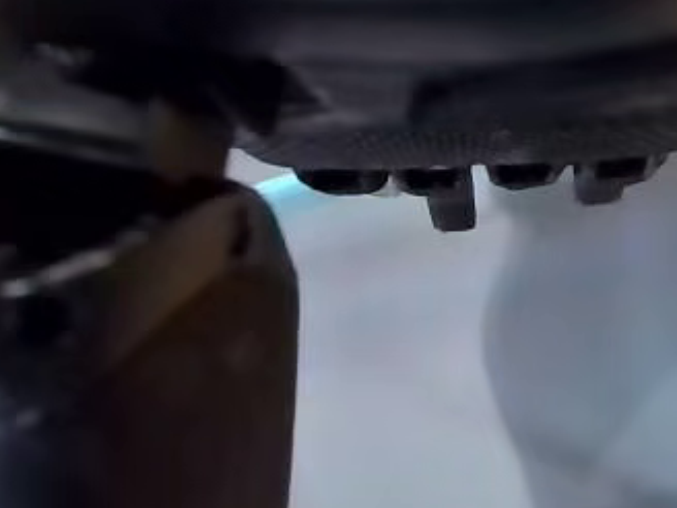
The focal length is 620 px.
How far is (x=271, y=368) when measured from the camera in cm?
7.6

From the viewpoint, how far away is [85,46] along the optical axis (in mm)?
60

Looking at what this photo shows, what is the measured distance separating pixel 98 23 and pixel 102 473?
3.7 centimetres

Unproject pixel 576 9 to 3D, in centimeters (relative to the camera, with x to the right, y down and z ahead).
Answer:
(1.9, -1.9, 4.9)

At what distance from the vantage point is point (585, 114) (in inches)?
2.47

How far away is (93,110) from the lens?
0.062m

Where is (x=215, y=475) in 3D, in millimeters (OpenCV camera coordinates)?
(-12, 22, 62)

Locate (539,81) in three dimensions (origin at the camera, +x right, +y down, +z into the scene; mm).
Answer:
(19, -16, 58)

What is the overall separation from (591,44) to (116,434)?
5.0 centimetres

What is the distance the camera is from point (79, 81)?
6.2 cm

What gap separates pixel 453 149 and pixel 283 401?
0.039 metres

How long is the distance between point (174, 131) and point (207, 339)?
21 mm

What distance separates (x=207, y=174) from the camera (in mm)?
70

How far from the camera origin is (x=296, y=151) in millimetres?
78

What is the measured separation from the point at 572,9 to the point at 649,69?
0.010 metres

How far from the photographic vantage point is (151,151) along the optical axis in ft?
0.206

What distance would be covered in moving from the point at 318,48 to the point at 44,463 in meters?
0.039

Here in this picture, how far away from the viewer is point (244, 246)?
6.9cm
